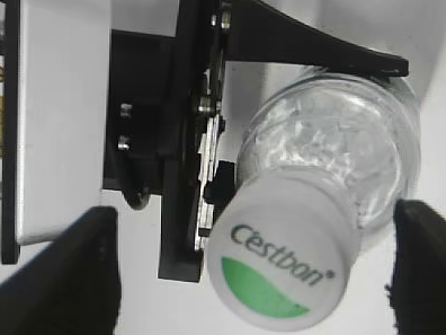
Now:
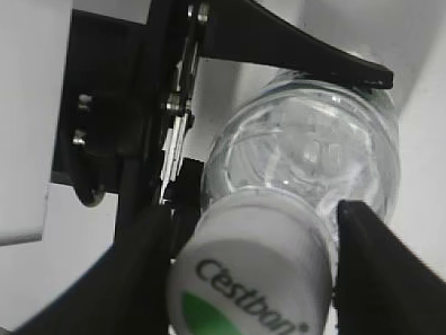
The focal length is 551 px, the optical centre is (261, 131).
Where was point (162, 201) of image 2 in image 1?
[202, 200]
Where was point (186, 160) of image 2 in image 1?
[221, 163]
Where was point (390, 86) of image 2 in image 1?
[406, 73]
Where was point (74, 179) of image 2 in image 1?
[122, 183]
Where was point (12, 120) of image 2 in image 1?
[67, 123]
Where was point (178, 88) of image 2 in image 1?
[208, 91]
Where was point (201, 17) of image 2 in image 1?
[223, 25]
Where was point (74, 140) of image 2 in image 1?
[119, 145]
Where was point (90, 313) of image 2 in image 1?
on the gripper
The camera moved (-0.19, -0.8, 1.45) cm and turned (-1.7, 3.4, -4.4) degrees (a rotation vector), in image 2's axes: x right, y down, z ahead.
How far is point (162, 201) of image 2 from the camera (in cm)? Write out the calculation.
In image 1: (202, 200)
Lens distortion: small
Corrected for the turn = (202, 200) rotated by (1.7, -3.4, 4.4) degrees = (164, 178)
Disparity in y = 178 - 201 = -23 px
Pixels from centre = 178 - 131 = 47 px
Depth = (focal length · move down - pixels from centre · move ahead) / disparity = (551 · (-0.8) - 47 · 1.45) / (-23) = (-440.8 - 68.15) / (-23) = -508.95 / (-23) = 22.1 cm
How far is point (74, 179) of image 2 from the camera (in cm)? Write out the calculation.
In image 1: (122, 183)
Lens distortion: small
Corrected for the turn = (122, 183) rotated by (1.7, -3.4, 4.4) degrees = (84, 155)
Disparity in y = 155 - 179 = -24 px
Pixels from centre = 155 - 131 = 24 px
Depth = (focal length · move down - pixels from centre · move ahead) / disparity = (551 · (-0.8) - 24 · 1.45) / (-24) = (-440.8 - 34.8) / (-24) = -475.6 / (-24) = 19.8 cm
